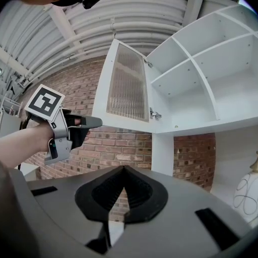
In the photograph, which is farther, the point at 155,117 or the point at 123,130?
the point at 123,130

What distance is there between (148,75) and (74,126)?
547mm

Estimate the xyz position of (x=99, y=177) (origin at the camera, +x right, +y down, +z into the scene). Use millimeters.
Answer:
(-31, 51, 69)

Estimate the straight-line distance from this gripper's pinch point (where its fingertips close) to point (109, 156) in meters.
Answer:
0.572

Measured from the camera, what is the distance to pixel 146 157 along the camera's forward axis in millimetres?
610

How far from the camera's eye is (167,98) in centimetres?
56.0

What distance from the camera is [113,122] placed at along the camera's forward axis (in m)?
0.271

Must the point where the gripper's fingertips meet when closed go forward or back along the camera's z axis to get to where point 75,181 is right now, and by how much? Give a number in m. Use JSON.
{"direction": "back", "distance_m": 0.052}

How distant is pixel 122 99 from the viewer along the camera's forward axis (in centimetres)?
31.0

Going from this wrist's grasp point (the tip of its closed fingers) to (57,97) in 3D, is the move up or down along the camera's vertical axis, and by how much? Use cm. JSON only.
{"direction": "up", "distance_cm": 11.7}

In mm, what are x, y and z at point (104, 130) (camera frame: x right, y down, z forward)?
(-222, 16, 670)

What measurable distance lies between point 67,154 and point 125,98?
0.955ft

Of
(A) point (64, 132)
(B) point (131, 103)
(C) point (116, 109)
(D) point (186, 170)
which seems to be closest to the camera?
(A) point (64, 132)

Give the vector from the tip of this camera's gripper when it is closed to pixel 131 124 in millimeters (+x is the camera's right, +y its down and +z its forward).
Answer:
(23, -70, 207)

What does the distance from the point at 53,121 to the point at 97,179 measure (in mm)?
133

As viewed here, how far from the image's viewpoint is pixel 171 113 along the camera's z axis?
21.78 inches

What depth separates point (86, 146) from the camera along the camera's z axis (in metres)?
0.650

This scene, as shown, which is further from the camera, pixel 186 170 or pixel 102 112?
pixel 186 170

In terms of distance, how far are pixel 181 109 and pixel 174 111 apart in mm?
58

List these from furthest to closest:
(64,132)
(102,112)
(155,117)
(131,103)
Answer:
(155,117), (131,103), (102,112), (64,132)

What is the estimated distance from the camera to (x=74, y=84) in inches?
32.04

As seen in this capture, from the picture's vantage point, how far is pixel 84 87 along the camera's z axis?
78.7 cm

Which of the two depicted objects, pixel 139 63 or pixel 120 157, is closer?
pixel 139 63

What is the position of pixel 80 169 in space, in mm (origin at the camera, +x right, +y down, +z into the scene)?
(-476, 396, 610)

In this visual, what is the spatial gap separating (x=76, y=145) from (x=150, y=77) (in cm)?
57.2

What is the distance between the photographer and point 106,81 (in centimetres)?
27.9

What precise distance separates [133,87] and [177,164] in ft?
2.287
